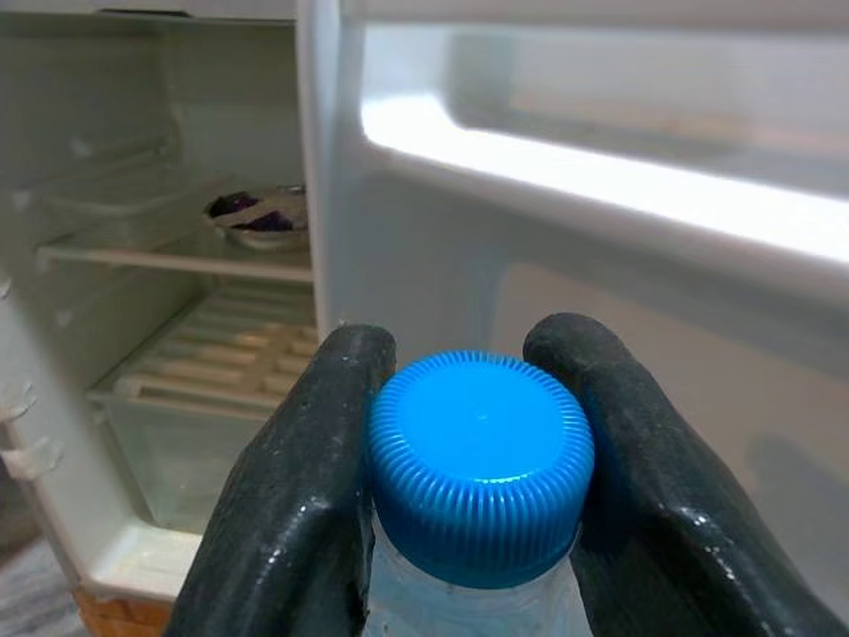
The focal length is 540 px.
In the real world, how wide is the blue cap in centimeters?
2.7 cm.
What's the camera depth reading for the blue cap?
A. 3.5 cm
B. 6.7 cm
C. 1.8 cm
B
